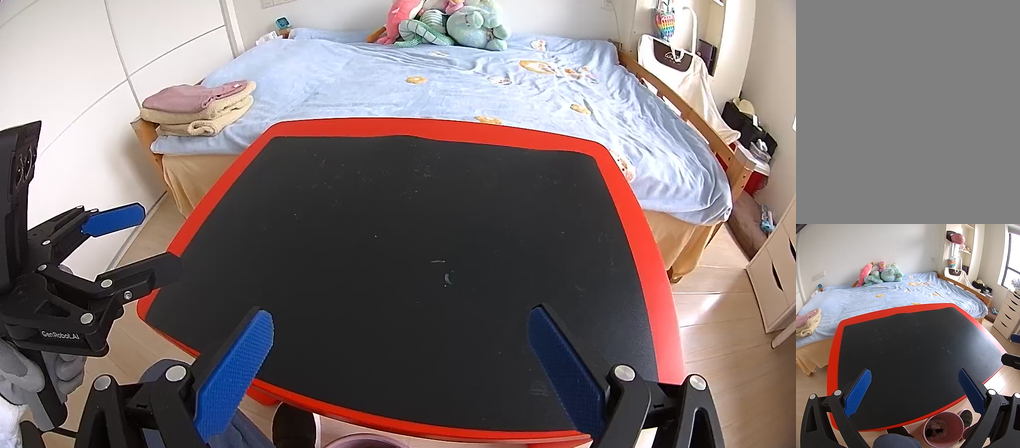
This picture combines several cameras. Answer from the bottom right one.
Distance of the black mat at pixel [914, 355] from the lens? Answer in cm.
Roughly 33.6 cm.
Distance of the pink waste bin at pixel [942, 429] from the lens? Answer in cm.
Roughly 43.3 cm.
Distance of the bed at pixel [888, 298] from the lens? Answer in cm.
Roughly 82.4 cm.
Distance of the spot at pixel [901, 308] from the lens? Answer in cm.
Roughly 56.2 cm.
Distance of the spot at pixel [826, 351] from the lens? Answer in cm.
Roughly 53.4 cm.
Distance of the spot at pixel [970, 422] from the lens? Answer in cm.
Roughly 40.8 cm.
